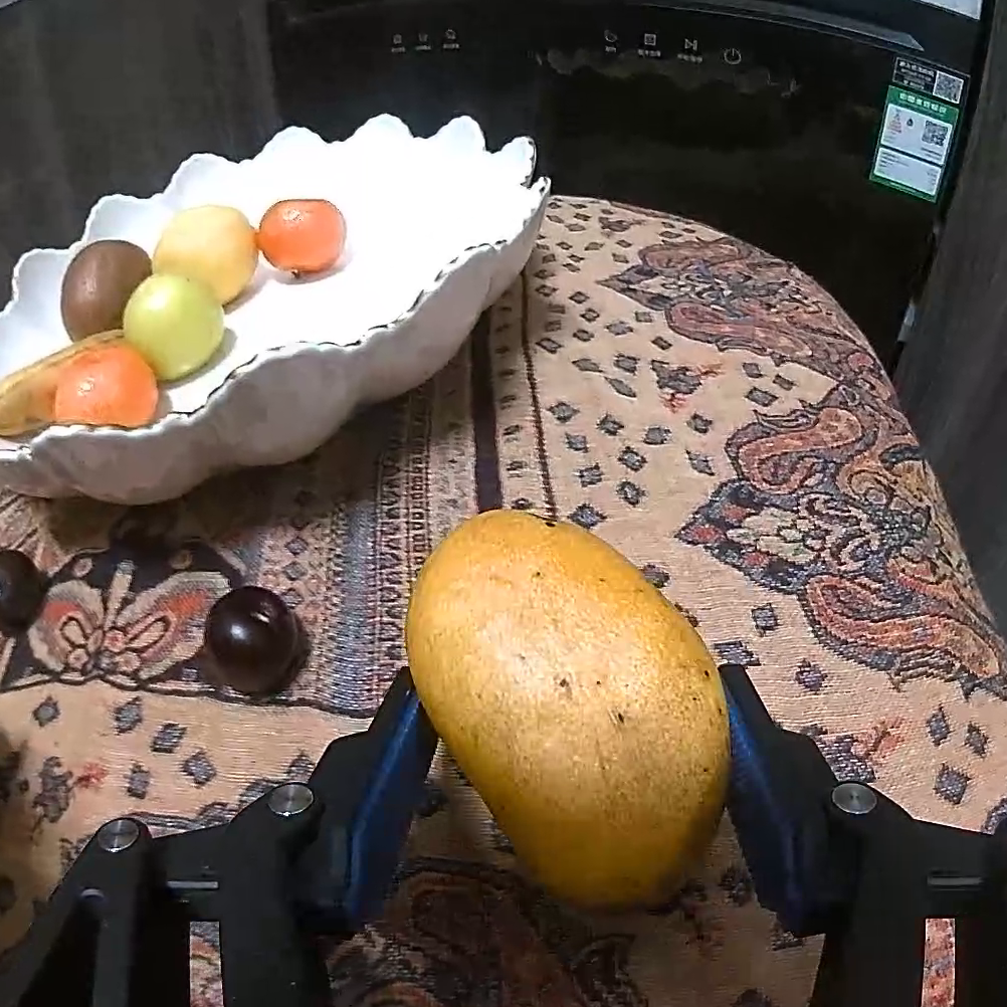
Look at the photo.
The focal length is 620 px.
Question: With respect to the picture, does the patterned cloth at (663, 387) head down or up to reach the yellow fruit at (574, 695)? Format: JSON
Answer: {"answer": "down"}

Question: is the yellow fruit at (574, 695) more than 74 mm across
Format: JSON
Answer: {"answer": false}

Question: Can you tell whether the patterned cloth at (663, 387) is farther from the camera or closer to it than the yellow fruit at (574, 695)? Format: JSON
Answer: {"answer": "farther"}

